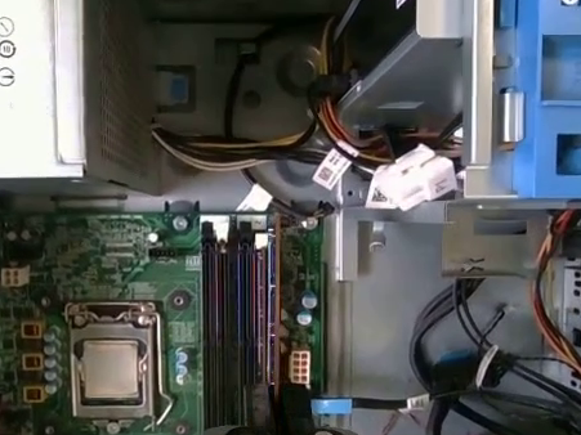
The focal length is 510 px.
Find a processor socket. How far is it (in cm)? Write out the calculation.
Pixel: (115, 336)
Endpoints: (115, 303), (123, 419)
Apparent span = √((123 − 115)² + (419 − 303)²) = 116 px
Actual span ≈ 6.6 cm
Distance = focal length × actual span ÷ apparent span = 510 × 6.6 ÷ 116 = 29.0 cm
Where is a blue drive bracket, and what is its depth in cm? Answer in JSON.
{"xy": [571, 28], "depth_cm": 12.9}
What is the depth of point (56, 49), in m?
0.139
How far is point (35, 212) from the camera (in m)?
0.284
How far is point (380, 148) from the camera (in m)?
0.267
